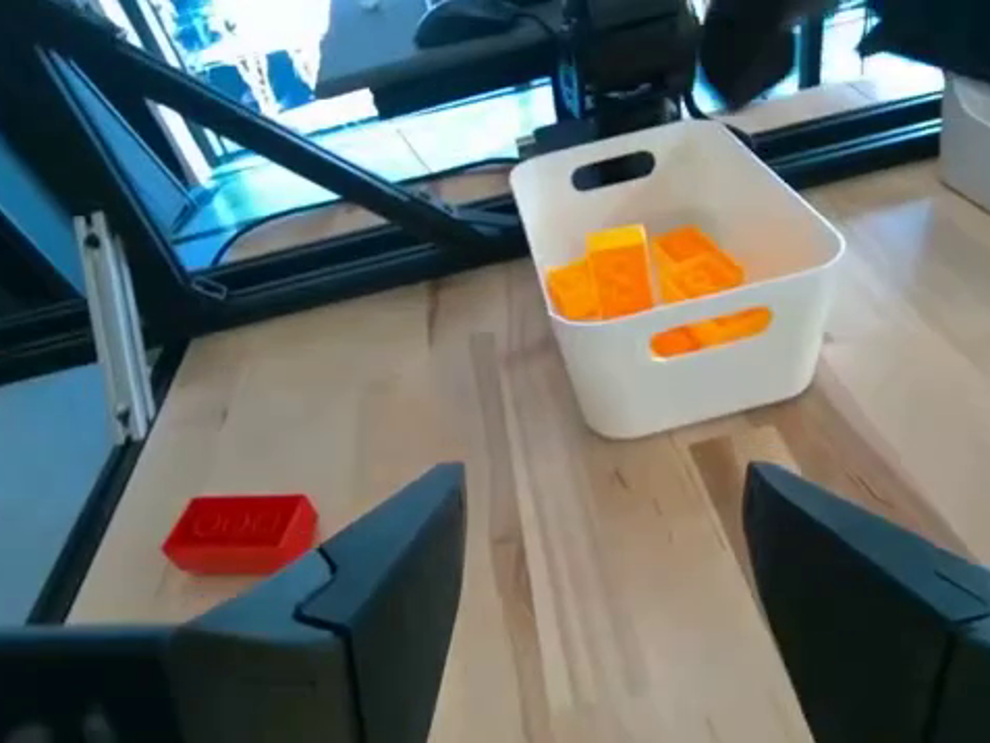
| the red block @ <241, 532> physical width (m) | 0.037 |
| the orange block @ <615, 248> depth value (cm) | 36.4 |
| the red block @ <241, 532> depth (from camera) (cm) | 31.6 |
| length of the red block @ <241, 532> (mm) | 69 |
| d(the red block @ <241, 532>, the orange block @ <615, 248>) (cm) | 23.6 |
